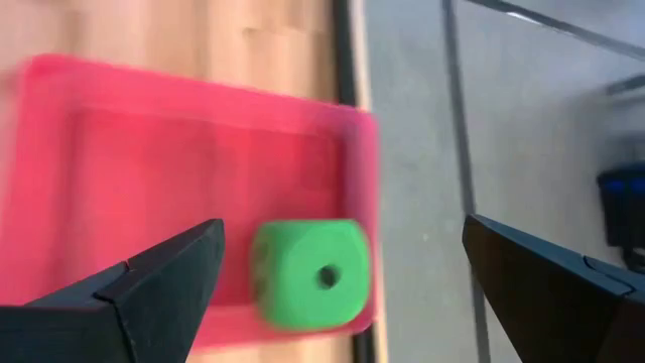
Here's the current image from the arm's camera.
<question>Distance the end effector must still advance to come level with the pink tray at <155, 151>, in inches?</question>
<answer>6.9 in.</answer>
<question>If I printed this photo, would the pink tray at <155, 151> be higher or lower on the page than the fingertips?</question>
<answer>Higher.</answer>
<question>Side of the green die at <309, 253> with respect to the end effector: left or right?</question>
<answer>Left.</answer>
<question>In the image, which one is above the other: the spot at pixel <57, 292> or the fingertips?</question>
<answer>The fingertips.</answer>
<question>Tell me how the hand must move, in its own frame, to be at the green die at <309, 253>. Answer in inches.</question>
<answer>Left: 0.8 in, down: 3.1 in and forward: 4.4 in.</answer>
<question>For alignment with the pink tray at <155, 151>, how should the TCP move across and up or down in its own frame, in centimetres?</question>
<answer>Left: 15.3 cm and down: 2.1 cm.</answer>
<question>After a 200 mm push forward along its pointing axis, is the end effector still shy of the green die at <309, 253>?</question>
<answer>No.</answer>
